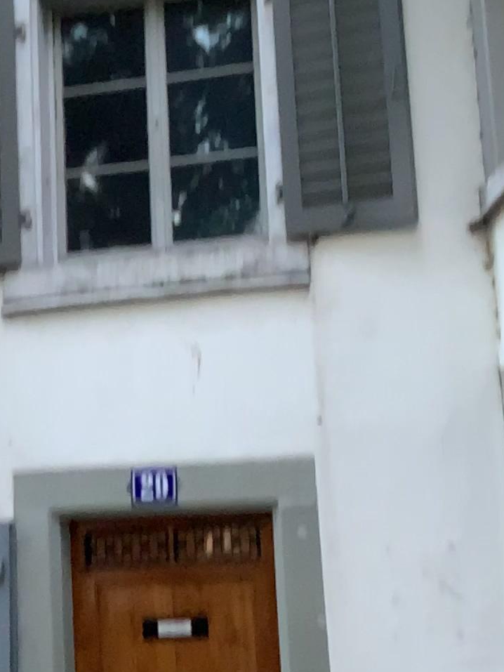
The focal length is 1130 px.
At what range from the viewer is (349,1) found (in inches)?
196

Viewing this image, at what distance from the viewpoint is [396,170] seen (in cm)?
486

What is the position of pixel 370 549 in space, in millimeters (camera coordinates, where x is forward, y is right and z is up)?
(4671, 485, -875)

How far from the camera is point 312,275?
487cm

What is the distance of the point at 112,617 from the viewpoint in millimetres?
4949

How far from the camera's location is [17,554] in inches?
194

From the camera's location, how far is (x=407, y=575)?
15.2 ft

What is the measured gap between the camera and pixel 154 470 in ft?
15.9

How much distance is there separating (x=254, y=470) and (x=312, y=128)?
1502 mm

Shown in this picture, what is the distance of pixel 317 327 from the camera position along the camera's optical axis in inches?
190

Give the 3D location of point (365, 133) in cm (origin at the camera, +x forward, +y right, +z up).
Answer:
(488, 48, 87)

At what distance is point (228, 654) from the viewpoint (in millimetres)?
4891

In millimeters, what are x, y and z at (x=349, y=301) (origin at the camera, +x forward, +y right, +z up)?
(4826, 412, 146)
